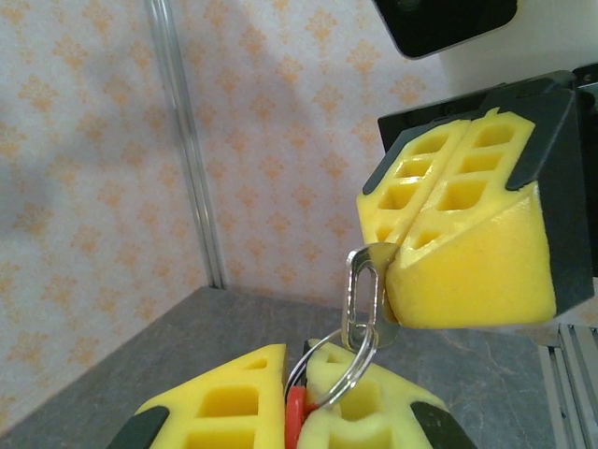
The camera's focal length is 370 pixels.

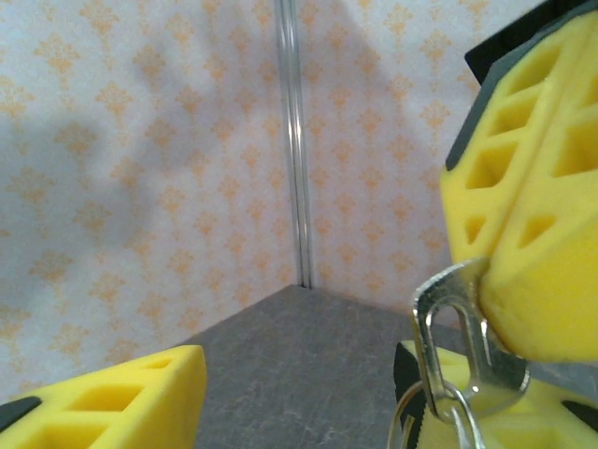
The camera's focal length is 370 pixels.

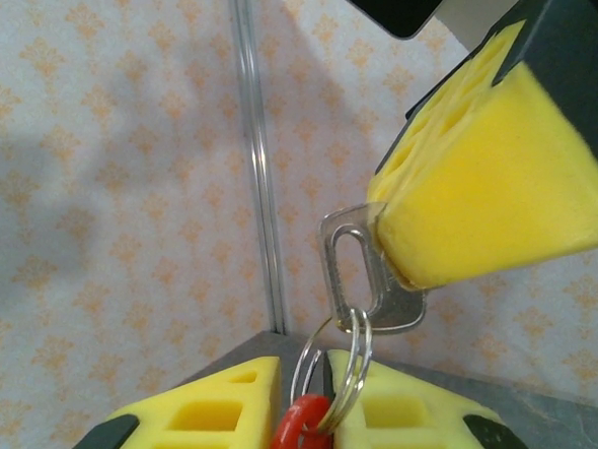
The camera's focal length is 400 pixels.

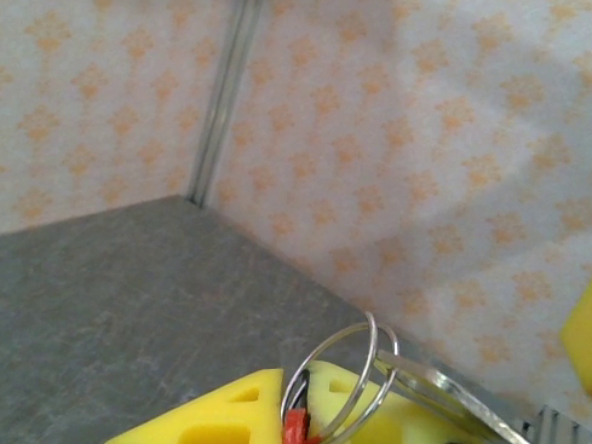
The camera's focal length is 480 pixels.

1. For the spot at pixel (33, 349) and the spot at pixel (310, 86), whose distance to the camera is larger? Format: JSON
{"estimate": "spot at pixel (310, 86)"}
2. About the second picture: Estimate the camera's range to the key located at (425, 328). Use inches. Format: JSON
{"estimate_in": 2.3}
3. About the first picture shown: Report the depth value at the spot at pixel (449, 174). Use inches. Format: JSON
{"estimate_in": 3.9}
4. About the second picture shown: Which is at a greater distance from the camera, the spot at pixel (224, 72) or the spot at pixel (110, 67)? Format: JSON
{"estimate": "spot at pixel (224, 72)"}
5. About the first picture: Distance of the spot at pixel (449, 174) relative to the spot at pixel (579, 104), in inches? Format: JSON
{"estimate_in": 1.6}
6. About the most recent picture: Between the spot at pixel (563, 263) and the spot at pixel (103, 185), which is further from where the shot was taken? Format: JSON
{"estimate": "spot at pixel (103, 185)"}
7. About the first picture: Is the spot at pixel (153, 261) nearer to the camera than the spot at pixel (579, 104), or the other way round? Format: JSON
{"estimate": "spot at pixel (579, 104)"}
